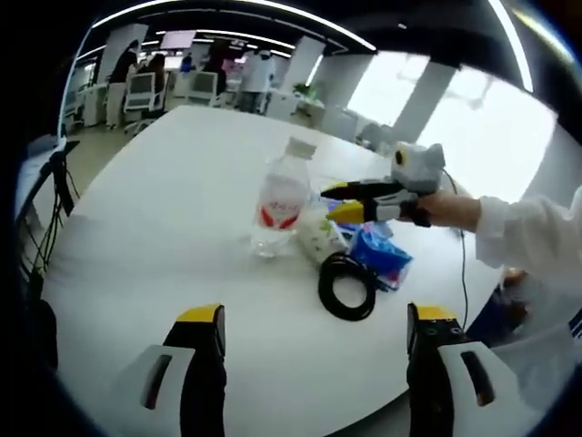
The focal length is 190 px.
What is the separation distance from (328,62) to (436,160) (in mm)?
6508

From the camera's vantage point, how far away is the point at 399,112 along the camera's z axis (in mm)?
2661

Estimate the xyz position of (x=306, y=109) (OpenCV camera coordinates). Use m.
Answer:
(-0.092, -2.750, 4.031)

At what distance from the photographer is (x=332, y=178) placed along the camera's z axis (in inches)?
23.50

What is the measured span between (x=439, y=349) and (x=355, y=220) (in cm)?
21.2

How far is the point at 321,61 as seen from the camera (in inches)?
183.21

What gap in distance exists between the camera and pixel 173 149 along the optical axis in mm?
392

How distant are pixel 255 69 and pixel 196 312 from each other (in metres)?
2.77

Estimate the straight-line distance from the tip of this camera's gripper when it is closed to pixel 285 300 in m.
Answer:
0.13

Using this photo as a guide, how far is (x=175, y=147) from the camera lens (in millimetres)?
406

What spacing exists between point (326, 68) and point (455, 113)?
454.1 cm

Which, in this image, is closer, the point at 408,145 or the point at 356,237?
the point at 408,145

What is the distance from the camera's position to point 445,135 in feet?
6.62

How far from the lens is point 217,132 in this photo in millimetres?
558

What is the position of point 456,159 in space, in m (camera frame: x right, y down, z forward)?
(1.964, -0.869, 1.915)

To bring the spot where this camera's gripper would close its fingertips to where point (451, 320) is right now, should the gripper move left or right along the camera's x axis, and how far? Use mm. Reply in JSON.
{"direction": "right", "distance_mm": 79}

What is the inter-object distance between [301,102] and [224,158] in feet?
9.83

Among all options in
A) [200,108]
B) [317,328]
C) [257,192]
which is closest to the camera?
[317,328]

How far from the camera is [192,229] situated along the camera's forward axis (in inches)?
10.30

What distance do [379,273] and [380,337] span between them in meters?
0.13

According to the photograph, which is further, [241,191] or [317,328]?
[241,191]

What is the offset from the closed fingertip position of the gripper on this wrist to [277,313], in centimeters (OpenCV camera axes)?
(-3.8, 6.2, 10.1)

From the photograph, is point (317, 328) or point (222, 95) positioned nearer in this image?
point (317, 328)

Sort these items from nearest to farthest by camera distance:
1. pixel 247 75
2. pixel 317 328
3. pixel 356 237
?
1. pixel 317 328
2. pixel 356 237
3. pixel 247 75

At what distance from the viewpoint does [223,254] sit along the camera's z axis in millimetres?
257

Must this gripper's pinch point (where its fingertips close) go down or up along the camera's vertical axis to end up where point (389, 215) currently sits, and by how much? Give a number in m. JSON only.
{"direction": "up", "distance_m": 0.064}

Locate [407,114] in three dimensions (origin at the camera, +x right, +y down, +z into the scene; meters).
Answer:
(1.627, -1.836, 2.521)
